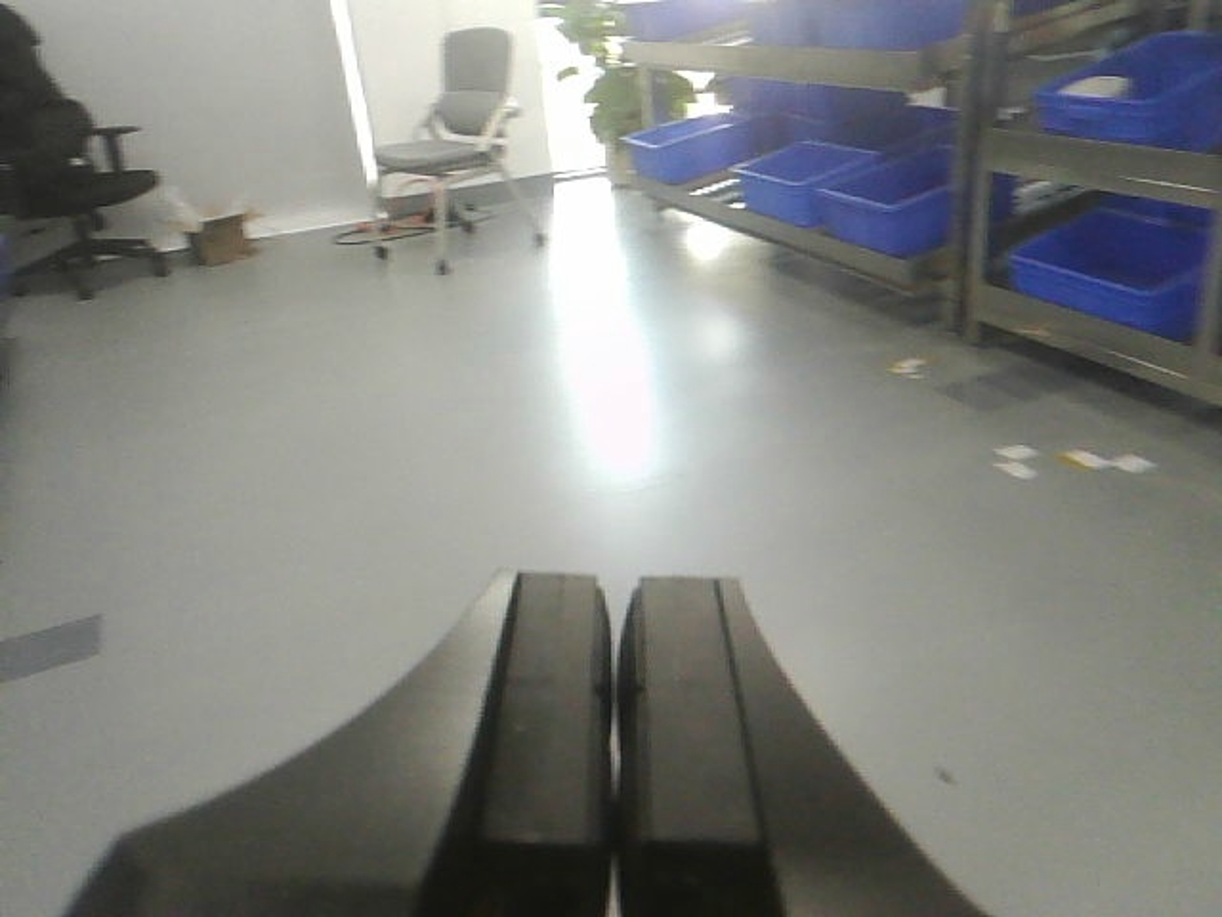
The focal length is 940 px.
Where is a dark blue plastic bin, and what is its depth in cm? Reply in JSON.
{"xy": [1173, 104], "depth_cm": 199.9}
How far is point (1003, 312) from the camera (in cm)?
245.9
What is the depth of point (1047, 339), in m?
2.357
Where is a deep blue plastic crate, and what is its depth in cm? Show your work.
Pixel: (783, 182)
Opposite edges: (749, 208), (876, 155)
Size in pixels = sqrt((876 - 749)^2 + (208 - 155)^2) = 138 px
True size: about 43.6 cm
Depth = focal length * true size / size in pixels = 940 * 43.6 / 138 = 297.0 cm
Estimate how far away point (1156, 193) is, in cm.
200.9
